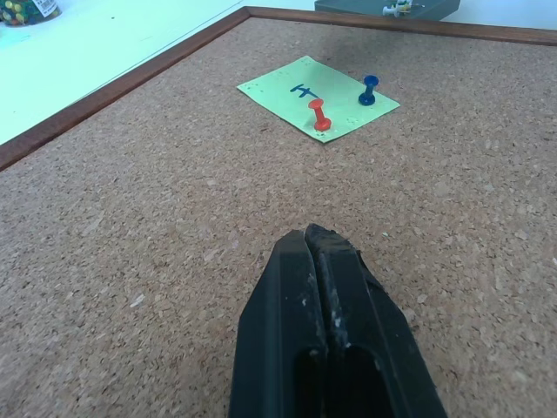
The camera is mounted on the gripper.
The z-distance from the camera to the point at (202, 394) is 8.3 cm.
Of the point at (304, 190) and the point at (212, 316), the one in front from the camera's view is the point at (212, 316).
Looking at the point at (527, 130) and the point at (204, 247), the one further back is the point at (527, 130).
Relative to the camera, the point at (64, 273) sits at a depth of 11.2 cm.
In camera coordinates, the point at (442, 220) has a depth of 11.3 cm.
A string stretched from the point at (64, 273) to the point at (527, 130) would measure 18.6 cm.
